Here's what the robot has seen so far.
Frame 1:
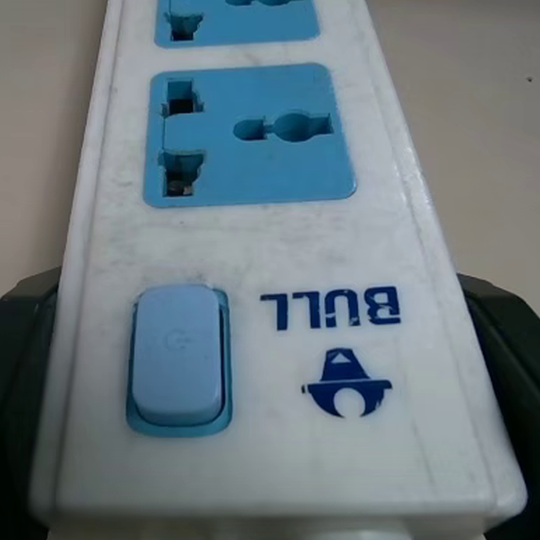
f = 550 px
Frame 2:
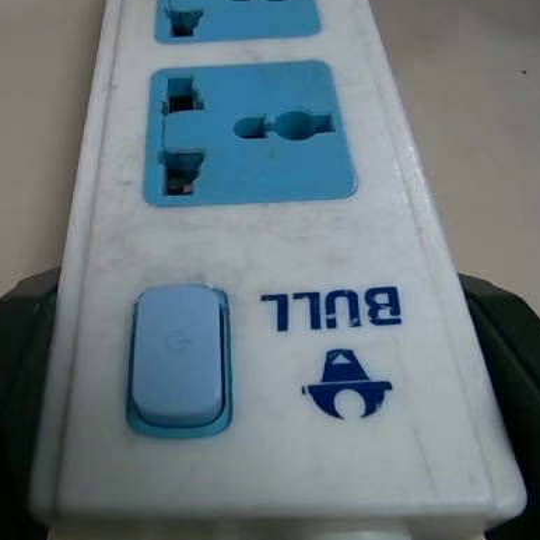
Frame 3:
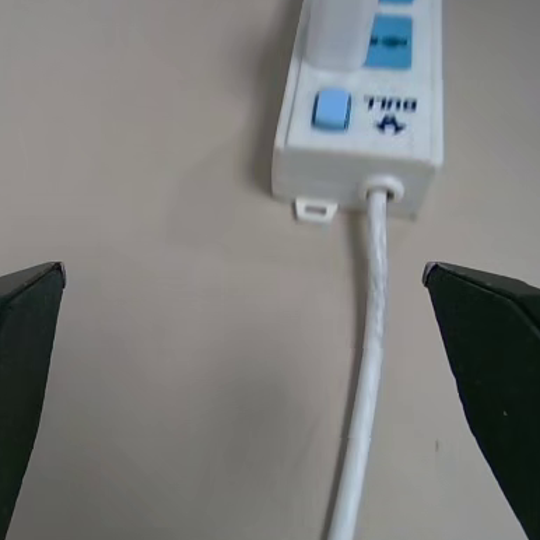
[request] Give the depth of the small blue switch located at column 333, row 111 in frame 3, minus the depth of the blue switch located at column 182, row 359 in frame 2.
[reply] 127 mm.
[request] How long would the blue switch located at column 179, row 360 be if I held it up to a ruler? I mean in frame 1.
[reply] Approximately 19 mm.
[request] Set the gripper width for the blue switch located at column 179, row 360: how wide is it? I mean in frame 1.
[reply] Approximately 12 mm.
